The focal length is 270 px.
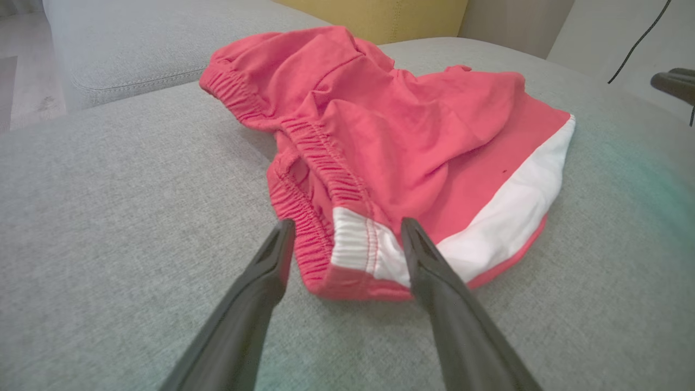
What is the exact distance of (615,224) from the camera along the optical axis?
17.5cm

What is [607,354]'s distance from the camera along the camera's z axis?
0.392 ft

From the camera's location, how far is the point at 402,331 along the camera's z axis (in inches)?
4.43

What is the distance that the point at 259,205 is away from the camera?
0.483 ft

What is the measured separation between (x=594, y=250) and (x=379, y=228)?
14.8 cm

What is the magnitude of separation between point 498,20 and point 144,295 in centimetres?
91.1

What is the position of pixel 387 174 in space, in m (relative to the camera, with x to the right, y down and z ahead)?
(0.021, -0.018, 0.144)

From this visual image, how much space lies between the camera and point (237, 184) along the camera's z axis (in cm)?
15.7

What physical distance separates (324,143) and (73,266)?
0.131 meters

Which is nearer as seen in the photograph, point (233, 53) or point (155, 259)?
point (155, 259)

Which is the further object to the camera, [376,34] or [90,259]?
[376,34]

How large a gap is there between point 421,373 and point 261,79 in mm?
180

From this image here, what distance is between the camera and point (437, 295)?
75 mm

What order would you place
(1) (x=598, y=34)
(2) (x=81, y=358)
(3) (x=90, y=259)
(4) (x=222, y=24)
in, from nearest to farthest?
(2) (x=81, y=358)
(3) (x=90, y=259)
(4) (x=222, y=24)
(1) (x=598, y=34)

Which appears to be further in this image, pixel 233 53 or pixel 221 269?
pixel 233 53

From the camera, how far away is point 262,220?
14.1cm

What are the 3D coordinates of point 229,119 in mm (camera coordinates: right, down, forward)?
(-94, -70, 208)

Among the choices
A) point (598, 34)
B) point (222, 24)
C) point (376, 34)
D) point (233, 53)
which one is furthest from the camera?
point (598, 34)

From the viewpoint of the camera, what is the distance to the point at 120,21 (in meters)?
0.475

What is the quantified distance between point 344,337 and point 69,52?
2.166 ft

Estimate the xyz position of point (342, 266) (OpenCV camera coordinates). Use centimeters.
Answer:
(-0.2, 2.1, 9.6)

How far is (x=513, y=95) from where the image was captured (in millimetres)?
227

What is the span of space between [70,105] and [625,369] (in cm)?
65.3
